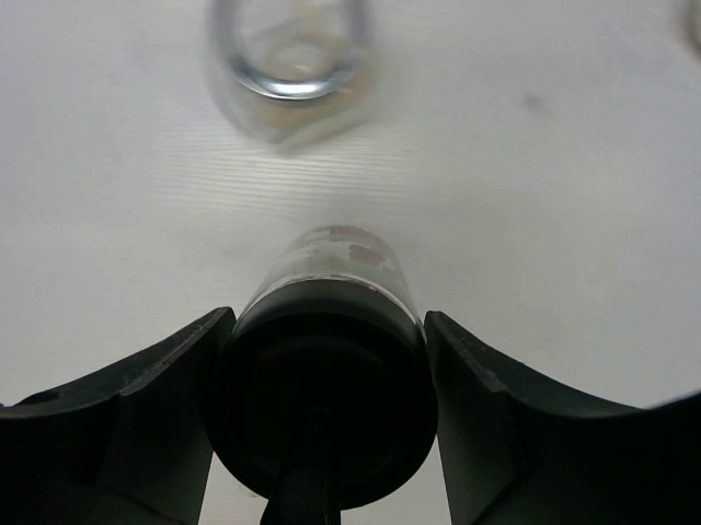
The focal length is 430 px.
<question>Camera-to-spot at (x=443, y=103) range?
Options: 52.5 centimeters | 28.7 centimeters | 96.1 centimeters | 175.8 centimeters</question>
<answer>28.7 centimeters</answer>
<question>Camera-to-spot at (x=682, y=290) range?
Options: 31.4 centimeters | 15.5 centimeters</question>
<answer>31.4 centimeters</answer>
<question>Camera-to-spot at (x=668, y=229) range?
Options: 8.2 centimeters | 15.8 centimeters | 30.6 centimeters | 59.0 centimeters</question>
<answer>30.6 centimeters</answer>
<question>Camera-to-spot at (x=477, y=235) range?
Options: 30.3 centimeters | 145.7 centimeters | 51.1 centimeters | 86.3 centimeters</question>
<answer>30.3 centimeters</answer>
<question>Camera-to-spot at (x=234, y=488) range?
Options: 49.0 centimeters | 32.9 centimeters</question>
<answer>32.9 centimeters</answer>
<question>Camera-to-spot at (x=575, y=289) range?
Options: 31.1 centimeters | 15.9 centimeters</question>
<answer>31.1 centimeters</answer>
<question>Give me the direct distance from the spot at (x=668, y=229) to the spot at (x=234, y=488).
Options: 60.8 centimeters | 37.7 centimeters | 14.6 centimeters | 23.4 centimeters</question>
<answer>37.7 centimeters</answer>
